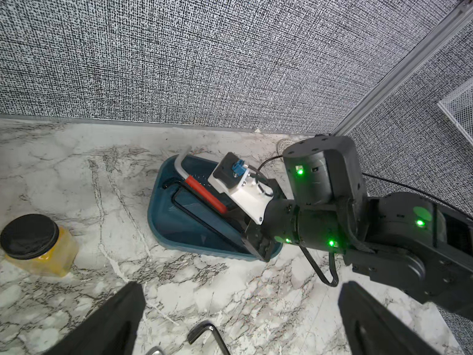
### Along the approach axis only, how far from the fingertips to the jar at (39, 246)?
Roughly 95mm.

### In image terms, is the jar at (39, 246) left of the end effector?
Yes.

